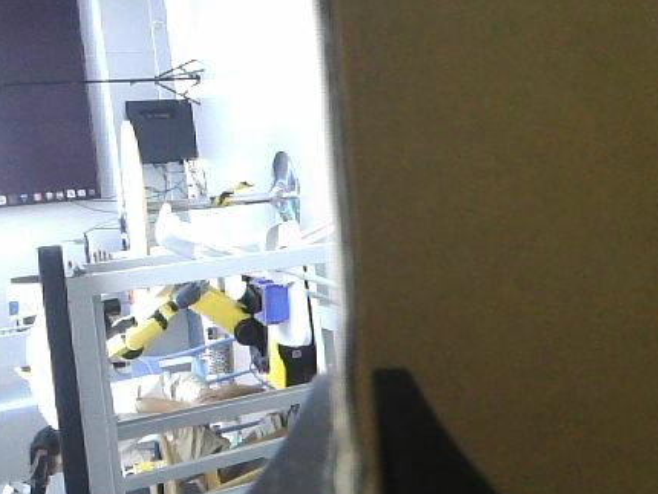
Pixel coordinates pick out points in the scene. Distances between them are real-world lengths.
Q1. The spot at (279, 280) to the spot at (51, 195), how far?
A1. 311 cm

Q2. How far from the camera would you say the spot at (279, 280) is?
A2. 254 cm

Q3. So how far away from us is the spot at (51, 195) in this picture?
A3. 512 cm

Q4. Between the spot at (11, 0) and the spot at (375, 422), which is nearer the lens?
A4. the spot at (375, 422)

